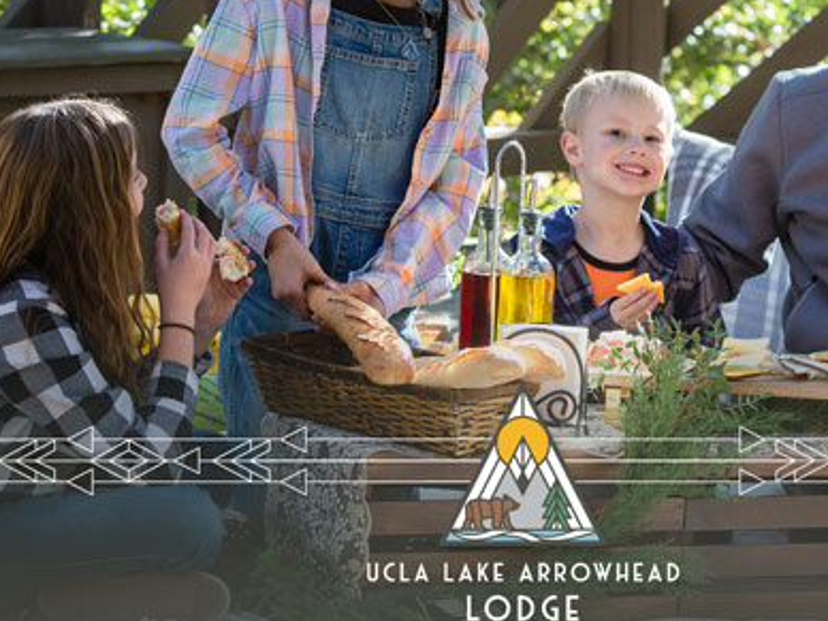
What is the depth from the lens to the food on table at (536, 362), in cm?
474.2
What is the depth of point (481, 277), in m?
5.090
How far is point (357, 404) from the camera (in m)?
4.637
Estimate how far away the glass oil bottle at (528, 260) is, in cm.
514.1
